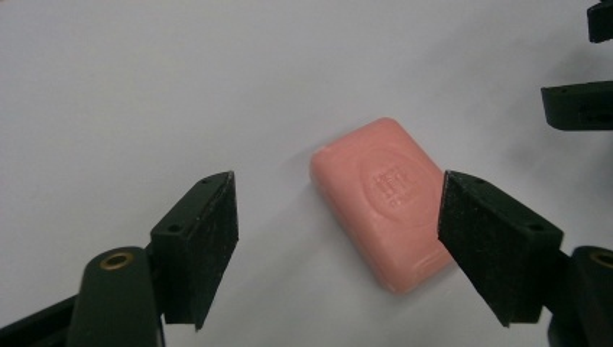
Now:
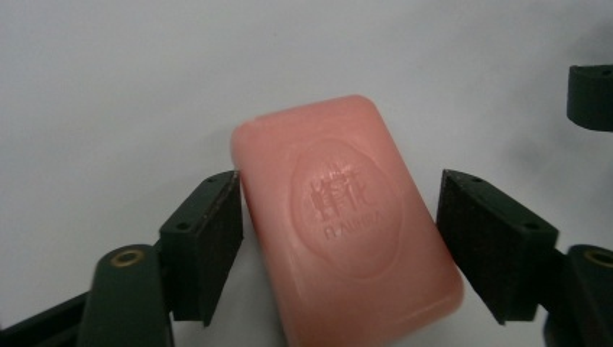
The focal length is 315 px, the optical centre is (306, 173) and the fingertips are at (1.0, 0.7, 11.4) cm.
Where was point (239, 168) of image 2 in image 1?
[321, 178]
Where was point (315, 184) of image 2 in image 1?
[376, 177]
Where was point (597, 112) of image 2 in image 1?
[562, 116]
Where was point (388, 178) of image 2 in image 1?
[420, 165]
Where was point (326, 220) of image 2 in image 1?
[389, 197]
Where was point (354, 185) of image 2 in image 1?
[400, 173]
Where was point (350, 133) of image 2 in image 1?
[388, 143]
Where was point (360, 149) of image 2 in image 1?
[397, 151]
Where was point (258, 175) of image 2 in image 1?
[338, 180]
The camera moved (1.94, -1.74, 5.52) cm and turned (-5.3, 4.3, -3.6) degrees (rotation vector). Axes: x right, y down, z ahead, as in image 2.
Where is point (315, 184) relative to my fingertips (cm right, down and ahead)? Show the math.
Match in image 1: (376, 177)
Lens distortion: small
Corrected for the turn = (376, 177) rotated by (5.3, -4.3, 3.6) degrees = (352, 152)
Parallax in x = 352 - 315 = 37 px
Pixels from centre = 352 - 306 = 46 px
Depth = (focal length × move right - pixels from centre × move ahead) / parallax = (315 × 1.94 - 46 × 5.52) / 37 = (611.1 - 253.92) / 37 = 357.18 / 37 = 9.7 cm
Right of the camera = (x - centre x) × depth / focal length = (315 - 306) × 9.7 / 315 = 0.3 cm
Down from the camera = (y - centre y) × depth / focal length = (184 - 173) × 9.7 / 315 = 0.3 cm
From the fingertips = (right, down, depth) - fingertips = (0.3, 0.3, 9.7) - (1.0, 0.7, 11.4) = (-0.7, -0.4, -1.7) cm
Would the fingertips close on that exact spot? yes
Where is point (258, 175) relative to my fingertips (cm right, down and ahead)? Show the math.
Match in image 1: (338, 180)
Lens distortion: small
Corrected for the turn = (338, 180) rotated by (5.3, -4.3, 3.6) degrees = (315, 152)
Parallax in x = 315 - 258 = 57 px
Pixels from centre = 315 - 306 = 9 px
Depth = (focal length × move right - pixels from centre × move ahead) / parallax = (315 × 1.94 - 9 × 5.52) / 57 = (611.1 - 49.68) / 57 = 561.42 / 57 = 9.8 cm
Right of the camera = (x - centre x) × depth / focal length = (258 - 306) × 9.8 / 315 = -1.5 cm
Down from the camera = (y - centre y) × depth / focal length = (175 - 173) × 9.8 / 315 = 0.1 cm
From the fingertips = (right, down, depth) - fingertips = (-1.5, 0.1, 9.8) - (1.0, 0.7, 11.4) = (-2.5, -0.6, -1.6) cm
Would the fingertips close on that exact spot? maybe
